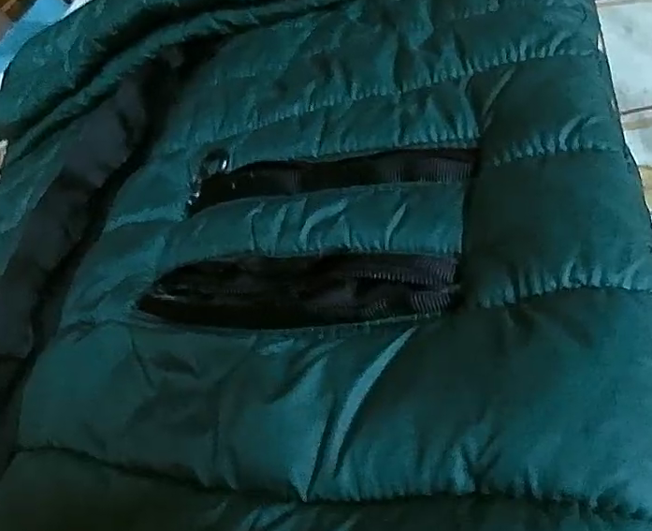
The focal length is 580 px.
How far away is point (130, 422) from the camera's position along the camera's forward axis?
0.15 m

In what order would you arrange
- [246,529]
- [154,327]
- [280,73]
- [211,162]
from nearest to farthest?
[246,529]
[154,327]
[211,162]
[280,73]

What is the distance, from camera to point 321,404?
12.1 centimetres

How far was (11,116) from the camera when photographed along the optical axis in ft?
1.26

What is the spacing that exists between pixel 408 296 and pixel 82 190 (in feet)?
0.68

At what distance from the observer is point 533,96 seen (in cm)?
15.7

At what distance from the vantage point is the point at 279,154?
0.659 ft

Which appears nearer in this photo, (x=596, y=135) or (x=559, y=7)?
(x=596, y=135)

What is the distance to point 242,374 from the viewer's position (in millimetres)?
141

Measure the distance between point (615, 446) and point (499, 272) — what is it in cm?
5.0

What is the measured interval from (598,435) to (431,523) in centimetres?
3.3

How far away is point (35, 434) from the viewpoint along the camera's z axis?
17.4 cm

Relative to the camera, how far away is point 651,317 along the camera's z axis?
3.90 inches

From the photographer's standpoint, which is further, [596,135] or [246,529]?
[596,135]

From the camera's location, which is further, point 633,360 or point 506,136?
point 506,136

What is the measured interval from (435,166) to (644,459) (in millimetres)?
104

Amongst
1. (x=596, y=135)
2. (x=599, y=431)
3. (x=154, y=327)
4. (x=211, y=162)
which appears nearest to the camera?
(x=599, y=431)

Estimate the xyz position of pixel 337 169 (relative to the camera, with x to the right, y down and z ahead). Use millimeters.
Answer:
(3, -30, 180)

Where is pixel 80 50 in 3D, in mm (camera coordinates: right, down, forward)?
(-161, -151, 341)

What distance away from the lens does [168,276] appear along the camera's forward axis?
189mm

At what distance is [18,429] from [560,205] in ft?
0.63

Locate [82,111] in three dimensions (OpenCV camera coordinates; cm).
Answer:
(-17.2, -11.8, 37.9)

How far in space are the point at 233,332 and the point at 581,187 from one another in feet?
0.32
